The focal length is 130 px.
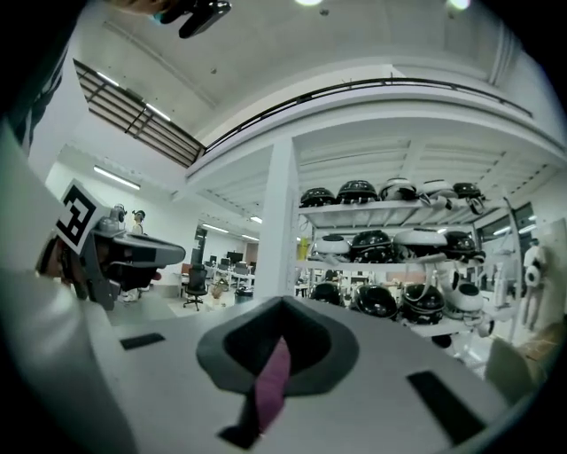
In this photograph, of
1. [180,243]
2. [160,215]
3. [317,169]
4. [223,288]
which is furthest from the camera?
[223,288]

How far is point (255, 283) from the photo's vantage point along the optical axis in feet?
3.15

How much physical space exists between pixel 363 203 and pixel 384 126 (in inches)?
32.93

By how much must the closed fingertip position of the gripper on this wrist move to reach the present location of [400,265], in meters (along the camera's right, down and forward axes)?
(0.710, 0.172, 0.537)

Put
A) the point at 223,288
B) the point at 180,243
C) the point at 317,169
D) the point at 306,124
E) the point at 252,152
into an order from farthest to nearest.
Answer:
1. the point at 223,288
2. the point at 180,243
3. the point at 317,169
4. the point at 252,152
5. the point at 306,124

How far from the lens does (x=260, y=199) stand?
122.89 inches

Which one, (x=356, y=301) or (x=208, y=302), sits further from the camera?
(x=208, y=302)

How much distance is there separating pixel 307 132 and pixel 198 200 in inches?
139.35

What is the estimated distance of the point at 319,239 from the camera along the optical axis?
3.430 feet

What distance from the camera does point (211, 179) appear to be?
2.03 metres

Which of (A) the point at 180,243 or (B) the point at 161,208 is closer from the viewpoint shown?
(B) the point at 161,208

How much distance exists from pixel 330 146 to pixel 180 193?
3.36m

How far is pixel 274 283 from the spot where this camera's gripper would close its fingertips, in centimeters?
85.8

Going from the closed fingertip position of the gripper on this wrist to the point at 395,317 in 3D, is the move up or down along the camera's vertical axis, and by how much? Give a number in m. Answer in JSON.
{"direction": "down", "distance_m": 0.542}

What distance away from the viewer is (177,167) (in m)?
2.22

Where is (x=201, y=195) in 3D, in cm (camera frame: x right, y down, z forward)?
(-191.4, -75.5, 274.3)

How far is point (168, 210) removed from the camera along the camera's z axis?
2999 mm

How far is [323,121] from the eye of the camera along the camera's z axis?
1075 mm

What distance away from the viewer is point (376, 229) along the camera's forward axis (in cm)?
123.7

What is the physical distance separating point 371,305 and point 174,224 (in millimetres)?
4455

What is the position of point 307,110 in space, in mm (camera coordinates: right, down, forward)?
(240, -1224, 1111)

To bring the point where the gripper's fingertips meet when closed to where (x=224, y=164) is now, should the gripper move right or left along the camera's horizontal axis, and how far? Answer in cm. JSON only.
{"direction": "left", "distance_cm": 84.7}

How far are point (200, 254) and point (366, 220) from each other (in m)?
6.12

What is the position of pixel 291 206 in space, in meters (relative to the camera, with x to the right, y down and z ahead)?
(0.052, -0.185, 1.102)

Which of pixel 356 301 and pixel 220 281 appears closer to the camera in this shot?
pixel 356 301

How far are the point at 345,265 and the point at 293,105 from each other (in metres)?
2.41

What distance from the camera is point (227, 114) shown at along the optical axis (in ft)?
10.09
